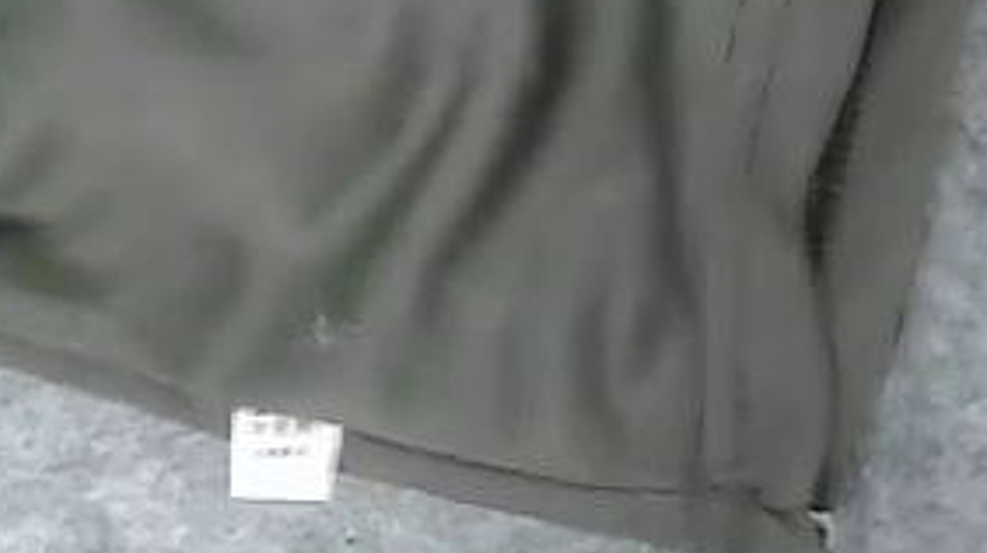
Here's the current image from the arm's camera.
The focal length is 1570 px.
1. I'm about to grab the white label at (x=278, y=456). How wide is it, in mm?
17 millimeters
